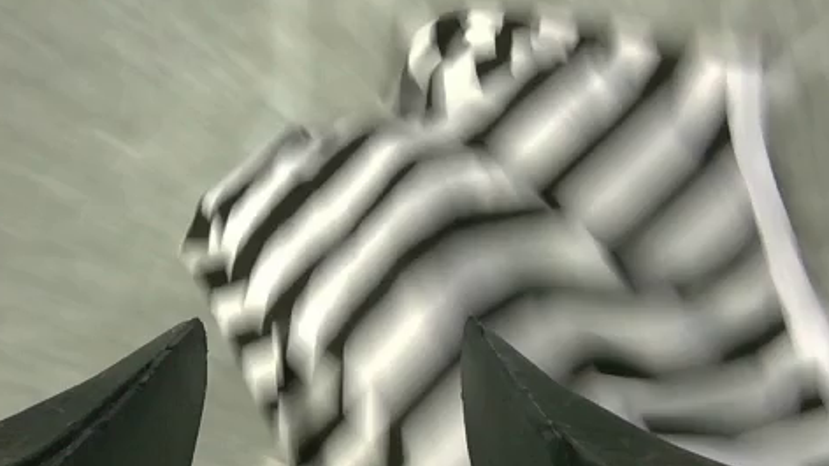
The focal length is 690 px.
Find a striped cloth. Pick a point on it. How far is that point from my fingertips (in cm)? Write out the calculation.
Where the fingertips would meet: pixel (329, 341), depth ≈ 14.9 cm
Striped cloth: pixel (569, 189), depth ≈ 35.5 cm
Ahead = object depth − fingertip depth = 35.5 − 14.9 = 20.6 cm
Right of the fingertips ≈ 11.6 cm
Down from the fingertips ≈ -5.2 cm
Straight-line distance = √(ahead² + right² + down²) = √(20.6² + 11.6² + (-5.2)²) = 24.2 cm
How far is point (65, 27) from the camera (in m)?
0.52
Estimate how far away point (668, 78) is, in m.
0.34
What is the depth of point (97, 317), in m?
0.49
